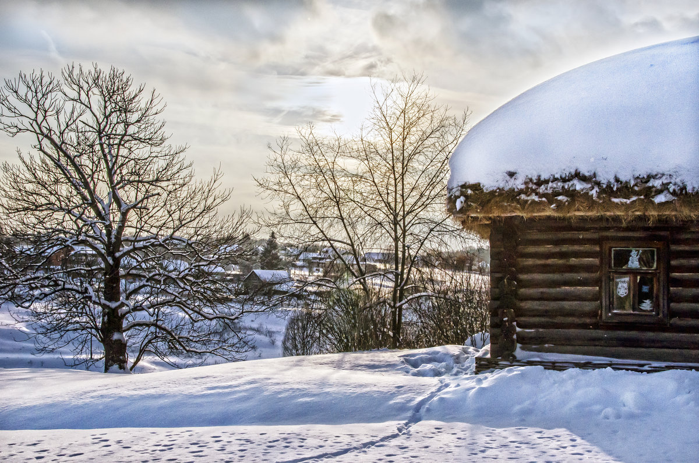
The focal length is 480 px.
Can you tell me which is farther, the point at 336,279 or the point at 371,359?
the point at 336,279

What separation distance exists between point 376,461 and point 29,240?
1290 cm

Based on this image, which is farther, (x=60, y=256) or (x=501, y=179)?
(x=60, y=256)

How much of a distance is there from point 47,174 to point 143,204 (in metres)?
2.74

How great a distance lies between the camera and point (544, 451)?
14.6 ft

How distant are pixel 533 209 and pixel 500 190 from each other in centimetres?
54

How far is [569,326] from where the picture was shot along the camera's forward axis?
300 inches

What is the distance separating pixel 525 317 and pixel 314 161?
11.8 metres

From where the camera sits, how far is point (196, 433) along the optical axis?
503 centimetres

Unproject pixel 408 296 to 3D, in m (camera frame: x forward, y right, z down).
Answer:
(17.52, 2.14, 2.36)

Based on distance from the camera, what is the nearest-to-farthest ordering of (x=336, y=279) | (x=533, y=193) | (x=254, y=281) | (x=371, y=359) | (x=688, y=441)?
(x=688, y=441) < (x=533, y=193) < (x=371, y=359) < (x=336, y=279) < (x=254, y=281)

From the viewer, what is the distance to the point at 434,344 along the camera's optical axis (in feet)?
60.2

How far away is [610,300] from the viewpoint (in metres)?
7.43

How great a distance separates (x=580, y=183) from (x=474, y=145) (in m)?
1.78

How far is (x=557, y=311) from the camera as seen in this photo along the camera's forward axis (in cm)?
768

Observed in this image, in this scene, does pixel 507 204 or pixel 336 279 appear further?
pixel 336 279

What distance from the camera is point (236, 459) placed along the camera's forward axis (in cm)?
421

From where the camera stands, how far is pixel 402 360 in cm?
890

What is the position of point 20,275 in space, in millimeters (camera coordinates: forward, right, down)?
(13000, -8833, 1187)

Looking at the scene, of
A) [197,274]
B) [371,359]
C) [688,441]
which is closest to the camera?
[688,441]

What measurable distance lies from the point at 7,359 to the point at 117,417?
1887cm

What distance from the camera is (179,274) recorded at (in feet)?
45.0

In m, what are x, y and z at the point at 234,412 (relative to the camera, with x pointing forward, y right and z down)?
(5.73, -1.36, 2.14)
